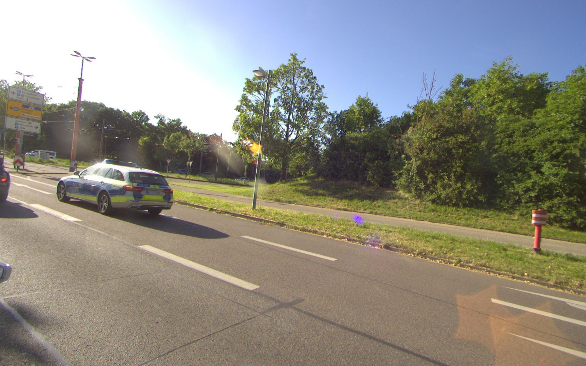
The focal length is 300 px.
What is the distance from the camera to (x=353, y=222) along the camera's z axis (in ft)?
40.5

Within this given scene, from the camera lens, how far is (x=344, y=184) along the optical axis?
22841mm

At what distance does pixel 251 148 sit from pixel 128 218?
17.2 meters

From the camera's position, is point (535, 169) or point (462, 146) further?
point (462, 146)

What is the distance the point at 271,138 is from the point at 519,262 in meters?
18.7

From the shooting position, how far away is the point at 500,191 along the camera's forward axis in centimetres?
1659

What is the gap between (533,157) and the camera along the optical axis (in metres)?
15.5

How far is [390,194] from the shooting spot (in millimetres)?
19690

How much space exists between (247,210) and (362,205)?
7.76m

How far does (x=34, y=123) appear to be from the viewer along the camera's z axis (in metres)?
25.1

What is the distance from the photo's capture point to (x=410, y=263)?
7663mm

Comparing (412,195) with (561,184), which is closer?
(561,184)

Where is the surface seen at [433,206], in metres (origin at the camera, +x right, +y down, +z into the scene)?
(7.91, 0.83, 17.13)

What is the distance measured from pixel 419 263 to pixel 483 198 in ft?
35.1

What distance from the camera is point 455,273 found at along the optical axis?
7119 millimetres

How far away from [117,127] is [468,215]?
72.7 meters

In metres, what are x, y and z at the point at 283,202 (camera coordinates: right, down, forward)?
(-0.75, 0.77, 20.47)

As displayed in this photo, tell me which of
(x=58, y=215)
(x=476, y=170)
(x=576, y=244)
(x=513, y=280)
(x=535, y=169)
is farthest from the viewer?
(x=476, y=170)

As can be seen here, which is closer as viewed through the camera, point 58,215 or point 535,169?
point 58,215

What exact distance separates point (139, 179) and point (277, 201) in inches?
499

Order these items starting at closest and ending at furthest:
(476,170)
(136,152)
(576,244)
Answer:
(576,244)
(476,170)
(136,152)

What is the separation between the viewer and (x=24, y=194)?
11.4 meters

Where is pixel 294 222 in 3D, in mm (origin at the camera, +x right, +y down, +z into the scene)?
(-14, 1159, 11541)
